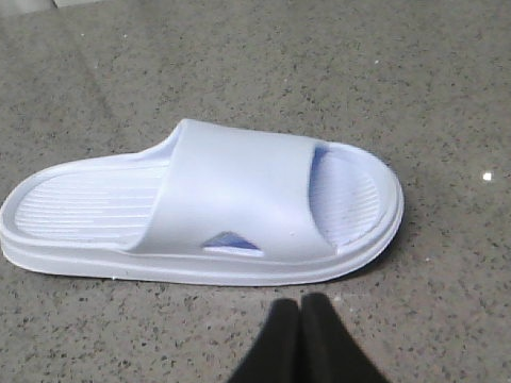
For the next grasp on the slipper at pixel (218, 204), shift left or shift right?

left

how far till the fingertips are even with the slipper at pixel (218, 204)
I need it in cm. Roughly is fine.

15

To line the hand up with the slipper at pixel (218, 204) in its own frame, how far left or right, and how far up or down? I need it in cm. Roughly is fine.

left 4 and down 3

